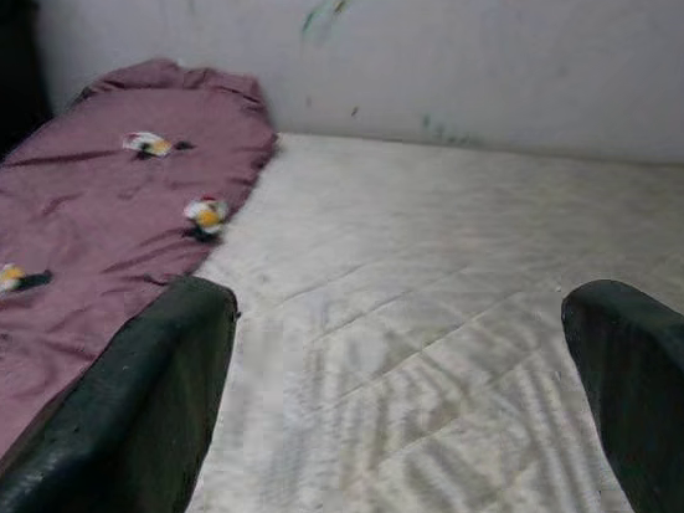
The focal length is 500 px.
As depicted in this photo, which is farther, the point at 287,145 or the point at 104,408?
the point at 287,145

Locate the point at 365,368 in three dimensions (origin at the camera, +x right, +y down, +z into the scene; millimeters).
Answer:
(29, 137, 615)

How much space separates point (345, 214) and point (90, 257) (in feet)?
1.418

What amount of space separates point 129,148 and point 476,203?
0.716 meters

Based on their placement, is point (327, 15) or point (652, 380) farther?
point (327, 15)

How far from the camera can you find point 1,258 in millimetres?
739

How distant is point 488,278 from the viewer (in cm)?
79.1

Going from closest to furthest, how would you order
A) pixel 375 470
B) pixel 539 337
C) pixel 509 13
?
pixel 375 470 → pixel 539 337 → pixel 509 13

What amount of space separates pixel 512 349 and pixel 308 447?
302 millimetres

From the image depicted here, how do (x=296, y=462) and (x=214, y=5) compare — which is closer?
(x=296, y=462)

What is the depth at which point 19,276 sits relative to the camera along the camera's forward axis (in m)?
0.697

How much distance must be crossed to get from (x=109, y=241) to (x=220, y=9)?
0.706m

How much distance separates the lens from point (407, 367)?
620mm

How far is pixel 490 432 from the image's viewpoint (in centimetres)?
53.9

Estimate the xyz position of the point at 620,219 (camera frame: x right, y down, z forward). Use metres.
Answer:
(0.563, -0.075, 0.999)

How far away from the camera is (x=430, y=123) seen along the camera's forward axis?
1.301m

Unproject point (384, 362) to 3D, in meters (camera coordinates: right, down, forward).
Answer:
(0.053, 0.132, 0.624)

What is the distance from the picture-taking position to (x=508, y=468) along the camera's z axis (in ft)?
1.643

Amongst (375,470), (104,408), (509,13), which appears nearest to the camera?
(104,408)

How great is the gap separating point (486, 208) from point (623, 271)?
28.3 centimetres

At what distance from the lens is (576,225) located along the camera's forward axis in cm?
96.7

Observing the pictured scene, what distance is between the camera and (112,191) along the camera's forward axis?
2.983 ft

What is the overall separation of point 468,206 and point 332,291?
0.405 meters
